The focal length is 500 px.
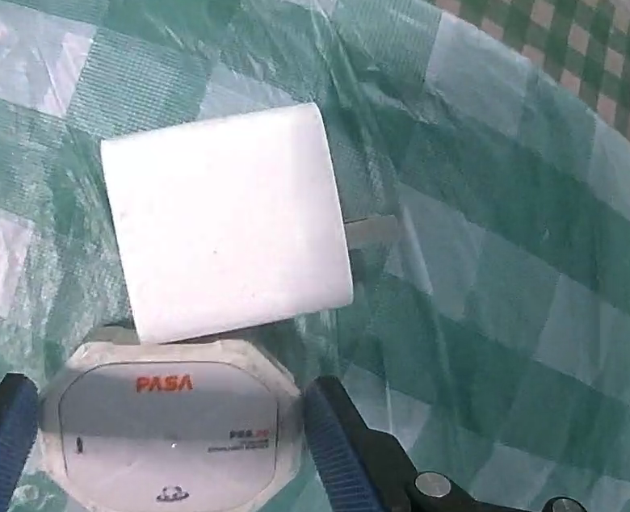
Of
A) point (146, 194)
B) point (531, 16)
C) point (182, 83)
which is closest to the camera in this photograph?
point (146, 194)

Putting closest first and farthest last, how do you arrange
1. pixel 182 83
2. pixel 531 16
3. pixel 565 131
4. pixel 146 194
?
pixel 146 194
pixel 182 83
pixel 565 131
pixel 531 16

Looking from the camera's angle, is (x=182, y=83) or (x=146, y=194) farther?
(x=182, y=83)

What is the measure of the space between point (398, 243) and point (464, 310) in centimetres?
3.1

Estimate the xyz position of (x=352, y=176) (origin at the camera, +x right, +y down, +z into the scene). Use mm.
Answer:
(11, -22, 137)

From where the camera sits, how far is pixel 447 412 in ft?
0.49

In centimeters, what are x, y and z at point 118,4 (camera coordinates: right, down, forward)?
(-5.1, -7.1, 11.8)

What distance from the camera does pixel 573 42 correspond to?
1.717 feet

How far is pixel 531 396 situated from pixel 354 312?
7.4cm

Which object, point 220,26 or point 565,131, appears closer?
point 220,26

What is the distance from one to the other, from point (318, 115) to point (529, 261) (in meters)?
0.09

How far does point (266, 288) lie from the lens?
10.8cm

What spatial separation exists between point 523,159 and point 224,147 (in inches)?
3.88

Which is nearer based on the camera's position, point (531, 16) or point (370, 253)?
point (370, 253)

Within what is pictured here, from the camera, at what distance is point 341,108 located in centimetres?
13.4

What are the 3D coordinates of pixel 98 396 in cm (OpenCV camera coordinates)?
(-5.1, 3.4, 10.8)

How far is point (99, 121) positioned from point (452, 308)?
0.376 feet

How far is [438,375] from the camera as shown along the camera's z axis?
0.486ft

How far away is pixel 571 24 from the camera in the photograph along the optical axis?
520 millimetres

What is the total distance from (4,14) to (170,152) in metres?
0.07

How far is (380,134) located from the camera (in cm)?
13.8

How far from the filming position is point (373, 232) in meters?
0.14

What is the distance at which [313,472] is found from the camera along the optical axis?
0.469ft
